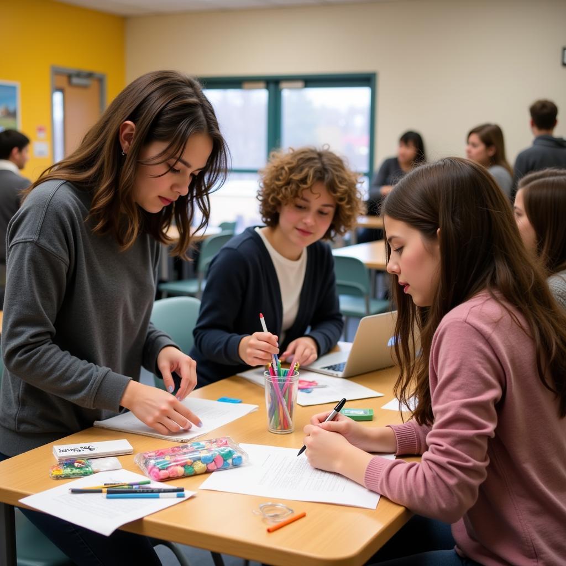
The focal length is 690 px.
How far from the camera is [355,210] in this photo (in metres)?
2.28

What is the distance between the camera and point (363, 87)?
24.9ft

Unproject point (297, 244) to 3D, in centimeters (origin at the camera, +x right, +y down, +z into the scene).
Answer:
(4, -12, 216)

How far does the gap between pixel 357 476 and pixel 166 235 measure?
83 cm

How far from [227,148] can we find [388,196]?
54cm

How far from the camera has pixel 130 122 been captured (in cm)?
148

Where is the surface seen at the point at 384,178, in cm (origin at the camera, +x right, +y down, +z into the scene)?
(104, -107, 711)

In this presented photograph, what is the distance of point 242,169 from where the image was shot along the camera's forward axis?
8359 millimetres

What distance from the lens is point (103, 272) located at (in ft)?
5.05

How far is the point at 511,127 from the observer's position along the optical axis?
6828 mm

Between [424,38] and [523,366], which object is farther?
[424,38]

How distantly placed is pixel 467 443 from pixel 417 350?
38.7 inches

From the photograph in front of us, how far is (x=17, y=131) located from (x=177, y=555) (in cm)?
390

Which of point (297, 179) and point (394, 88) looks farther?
point (394, 88)

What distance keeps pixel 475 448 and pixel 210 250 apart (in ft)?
12.4

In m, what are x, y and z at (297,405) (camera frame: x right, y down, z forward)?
(0.03, 0.29, 1.63)

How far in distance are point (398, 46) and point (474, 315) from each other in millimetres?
6642

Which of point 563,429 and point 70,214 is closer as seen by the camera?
point 563,429

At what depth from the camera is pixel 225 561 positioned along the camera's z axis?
2.21 m

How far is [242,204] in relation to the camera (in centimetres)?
833

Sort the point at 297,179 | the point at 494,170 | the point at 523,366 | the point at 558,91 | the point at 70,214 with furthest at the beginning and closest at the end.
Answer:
the point at 558,91, the point at 494,170, the point at 297,179, the point at 70,214, the point at 523,366

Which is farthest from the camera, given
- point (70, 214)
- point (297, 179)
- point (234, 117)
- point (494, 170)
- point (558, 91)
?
point (234, 117)

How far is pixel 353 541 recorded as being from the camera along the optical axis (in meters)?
1.00
